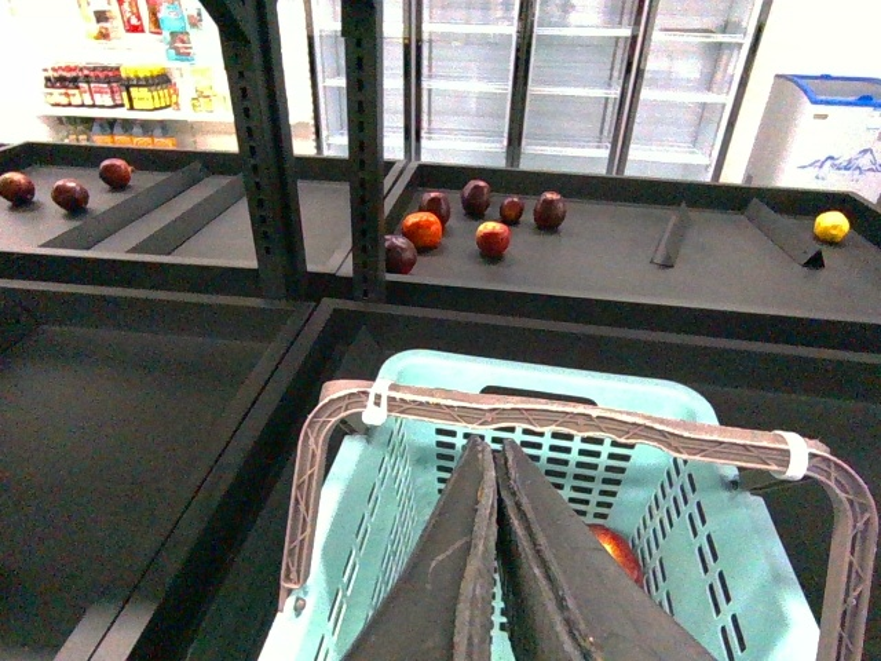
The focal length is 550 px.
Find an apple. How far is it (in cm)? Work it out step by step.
Pixel: (493, 234)
Edges: (475, 240), (510, 240)
Apparent size = 510 - 475 = 35 px
Real size ~ 7.5 cm
Depth = focal length * real size / apparent size = 550 * 7.5 / 35 = 117.9 cm
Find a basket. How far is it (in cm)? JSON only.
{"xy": [705, 540], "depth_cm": 39.4}
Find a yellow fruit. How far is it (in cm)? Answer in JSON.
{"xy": [830, 226], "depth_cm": 130.7}
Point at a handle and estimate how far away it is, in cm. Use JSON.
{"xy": [745, 448], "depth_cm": 26.0}
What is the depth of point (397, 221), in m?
1.33
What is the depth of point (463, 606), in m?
0.06
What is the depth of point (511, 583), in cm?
8.3
